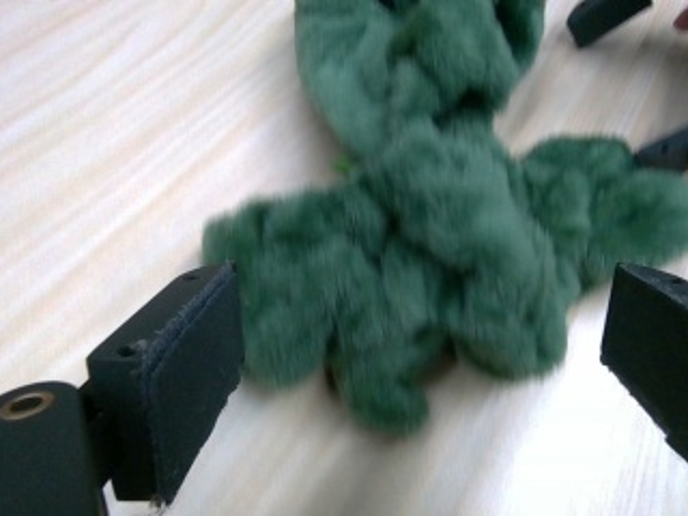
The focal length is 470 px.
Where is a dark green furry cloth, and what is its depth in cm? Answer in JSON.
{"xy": [422, 261], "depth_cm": 14.5}
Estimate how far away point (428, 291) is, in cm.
14.4
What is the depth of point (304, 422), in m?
0.150
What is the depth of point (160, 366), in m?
0.063
